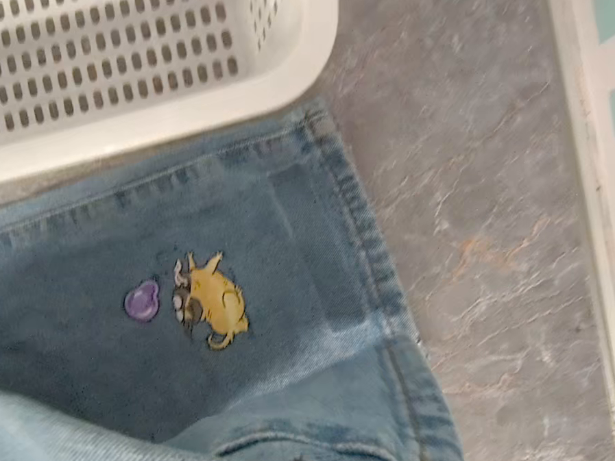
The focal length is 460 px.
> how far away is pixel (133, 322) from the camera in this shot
28.5cm
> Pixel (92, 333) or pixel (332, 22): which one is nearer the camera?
pixel (332, 22)
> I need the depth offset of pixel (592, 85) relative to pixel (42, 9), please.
6.7cm
